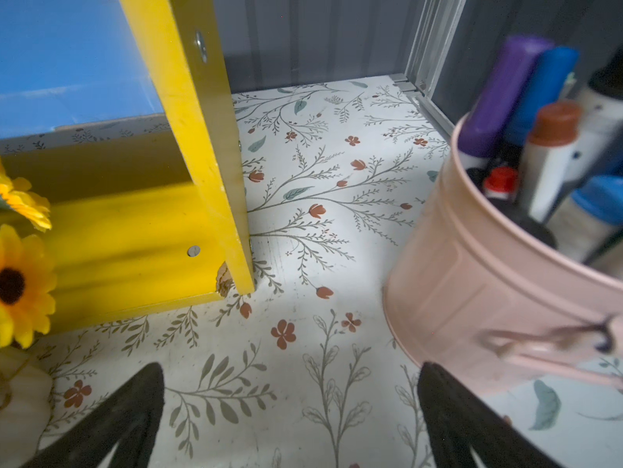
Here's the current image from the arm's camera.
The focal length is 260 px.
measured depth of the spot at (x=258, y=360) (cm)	16.4
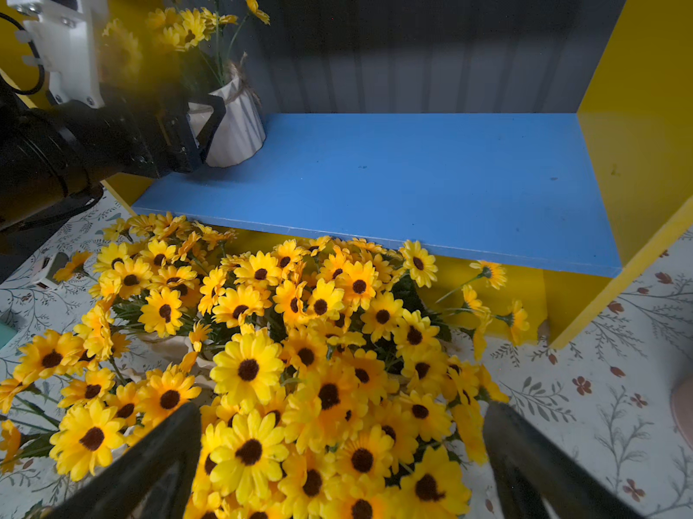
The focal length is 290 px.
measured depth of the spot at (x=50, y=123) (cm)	21.3
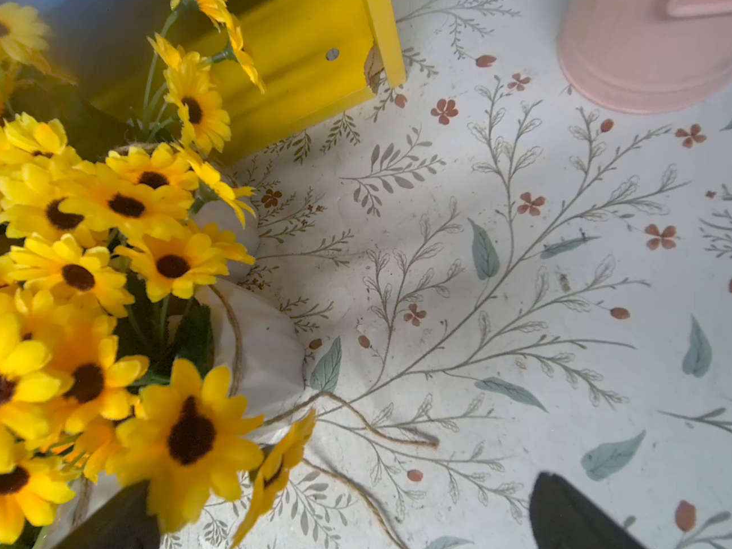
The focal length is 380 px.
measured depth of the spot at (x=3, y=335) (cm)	9.0
